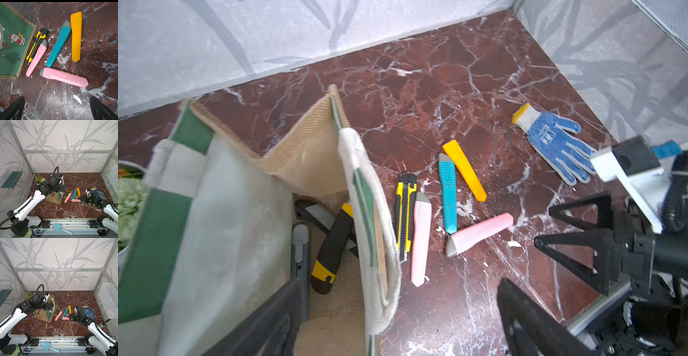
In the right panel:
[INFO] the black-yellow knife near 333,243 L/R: left
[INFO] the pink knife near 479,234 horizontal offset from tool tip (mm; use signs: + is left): -150
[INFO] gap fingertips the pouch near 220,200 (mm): 214
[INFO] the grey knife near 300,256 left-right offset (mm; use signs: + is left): 172
